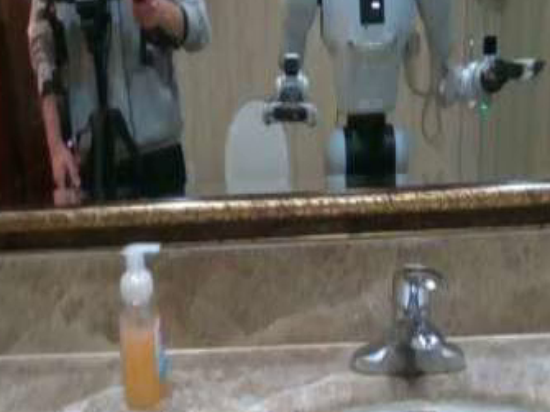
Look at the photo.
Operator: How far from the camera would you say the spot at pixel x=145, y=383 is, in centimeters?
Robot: 59cm.
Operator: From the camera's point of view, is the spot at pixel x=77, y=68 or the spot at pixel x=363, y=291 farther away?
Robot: The spot at pixel x=77, y=68.
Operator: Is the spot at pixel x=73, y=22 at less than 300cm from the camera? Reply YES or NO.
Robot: YES.
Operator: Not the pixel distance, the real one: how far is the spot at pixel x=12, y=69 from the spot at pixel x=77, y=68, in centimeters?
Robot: 43cm.
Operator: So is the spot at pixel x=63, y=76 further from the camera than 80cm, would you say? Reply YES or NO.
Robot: YES.
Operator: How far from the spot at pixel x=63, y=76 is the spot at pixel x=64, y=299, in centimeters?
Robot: 99cm.
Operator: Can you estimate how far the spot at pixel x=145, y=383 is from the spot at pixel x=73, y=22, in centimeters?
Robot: 116cm.
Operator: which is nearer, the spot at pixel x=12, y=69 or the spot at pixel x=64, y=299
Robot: The spot at pixel x=64, y=299.
